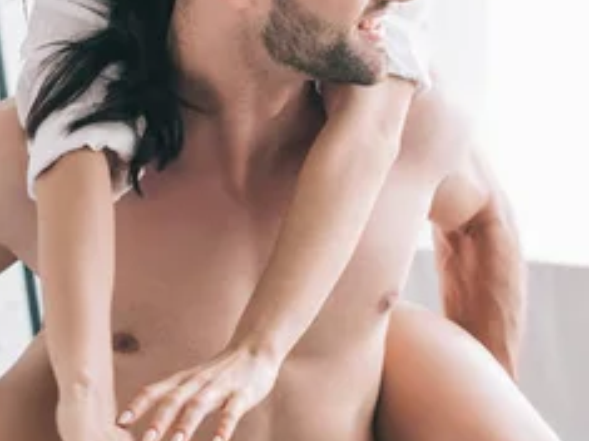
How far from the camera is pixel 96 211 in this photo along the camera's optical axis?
128 cm

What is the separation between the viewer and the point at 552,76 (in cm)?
297

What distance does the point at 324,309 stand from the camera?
148cm

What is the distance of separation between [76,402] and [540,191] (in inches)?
75.5

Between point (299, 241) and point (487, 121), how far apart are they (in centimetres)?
189

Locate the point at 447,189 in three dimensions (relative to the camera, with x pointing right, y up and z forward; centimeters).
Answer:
(14, 3, 161)

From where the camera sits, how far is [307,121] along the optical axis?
1.46 m

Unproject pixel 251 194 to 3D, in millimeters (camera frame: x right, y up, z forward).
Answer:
(-34, 21, 1450)

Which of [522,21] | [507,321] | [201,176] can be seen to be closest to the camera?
[201,176]

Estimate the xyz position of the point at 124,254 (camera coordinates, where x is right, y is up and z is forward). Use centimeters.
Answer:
(-14, -3, 146)

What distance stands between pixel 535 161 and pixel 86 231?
1.84m

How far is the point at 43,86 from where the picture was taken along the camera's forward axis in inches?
53.5

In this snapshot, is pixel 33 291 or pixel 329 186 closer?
pixel 329 186

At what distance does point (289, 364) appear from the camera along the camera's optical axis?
1.48 metres

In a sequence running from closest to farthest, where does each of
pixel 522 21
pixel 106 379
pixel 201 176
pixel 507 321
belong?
1. pixel 106 379
2. pixel 201 176
3. pixel 507 321
4. pixel 522 21

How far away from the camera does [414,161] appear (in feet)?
4.99

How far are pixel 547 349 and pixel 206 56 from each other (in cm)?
170

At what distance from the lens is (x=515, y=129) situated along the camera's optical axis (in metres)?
3.05

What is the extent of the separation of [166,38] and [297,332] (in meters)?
0.28

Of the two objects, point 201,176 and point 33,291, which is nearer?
point 201,176

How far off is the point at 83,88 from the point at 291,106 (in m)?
0.19

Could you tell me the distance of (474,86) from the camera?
3153mm
